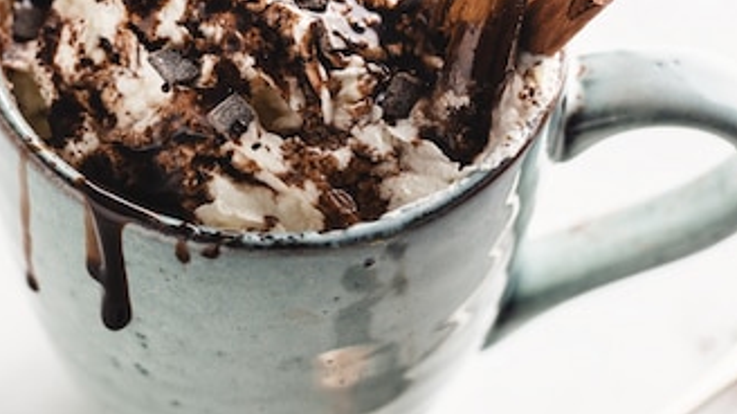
width of the drip of chocolate sauce located at (106, 259)? 0.5 cm
Give the depth of the cinnamon stick located at (493, 5) relative to the camera. 33.7 cm
